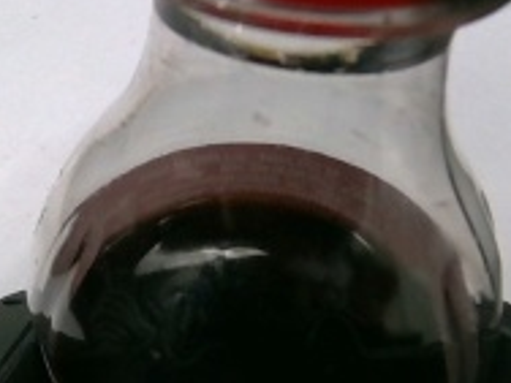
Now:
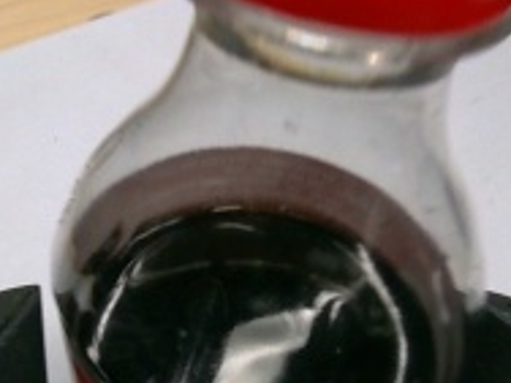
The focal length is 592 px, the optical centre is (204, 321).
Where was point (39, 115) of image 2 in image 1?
out of view
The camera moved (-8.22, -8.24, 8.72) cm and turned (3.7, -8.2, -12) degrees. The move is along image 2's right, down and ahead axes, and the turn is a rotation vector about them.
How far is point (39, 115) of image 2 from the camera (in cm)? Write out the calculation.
In image 1: out of view, so can't triangulate
Estimated depth ≈ 26.1 cm
